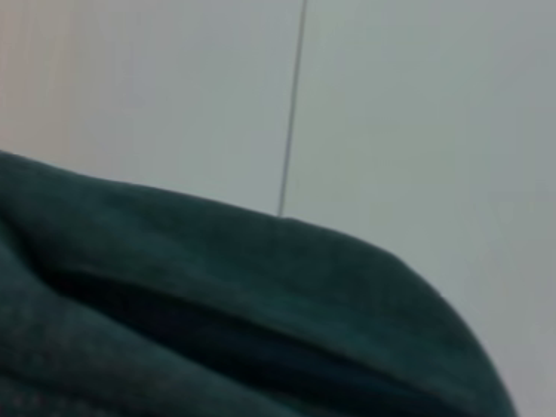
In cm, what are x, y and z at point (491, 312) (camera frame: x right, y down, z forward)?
(11.1, 5.4, 46.1)

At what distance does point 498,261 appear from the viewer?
1.501ft

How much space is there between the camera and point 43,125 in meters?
0.898

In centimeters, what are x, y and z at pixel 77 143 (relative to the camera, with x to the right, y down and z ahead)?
(-18.1, -6.0, 83.8)

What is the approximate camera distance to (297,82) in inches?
23.20

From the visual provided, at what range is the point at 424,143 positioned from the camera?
0.498 meters

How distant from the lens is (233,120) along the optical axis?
646 millimetres

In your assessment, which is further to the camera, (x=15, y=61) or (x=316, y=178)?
(x=15, y=61)

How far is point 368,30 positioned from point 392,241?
12.8 cm

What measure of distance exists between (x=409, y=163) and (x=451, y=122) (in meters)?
0.038

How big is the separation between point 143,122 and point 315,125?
0.220 meters

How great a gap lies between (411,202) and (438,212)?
0.84 inches

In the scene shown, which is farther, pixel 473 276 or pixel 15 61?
pixel 15 61

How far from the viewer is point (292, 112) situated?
59.1cm

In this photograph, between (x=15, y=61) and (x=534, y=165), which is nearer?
(x=534, y=165)

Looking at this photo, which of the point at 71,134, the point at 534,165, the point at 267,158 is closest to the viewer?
the point at 534,165

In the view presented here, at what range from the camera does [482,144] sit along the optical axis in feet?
1.529

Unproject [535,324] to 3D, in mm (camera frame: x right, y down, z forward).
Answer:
(128, 58, 439)

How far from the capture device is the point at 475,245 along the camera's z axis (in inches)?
18.47

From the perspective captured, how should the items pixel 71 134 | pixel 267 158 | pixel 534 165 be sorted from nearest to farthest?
pixel 534 165
pixel 267 158
pixel 71 134

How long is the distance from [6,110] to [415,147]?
0.593m

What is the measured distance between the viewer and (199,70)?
0.682 m

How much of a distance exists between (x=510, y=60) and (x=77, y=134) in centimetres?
49.0
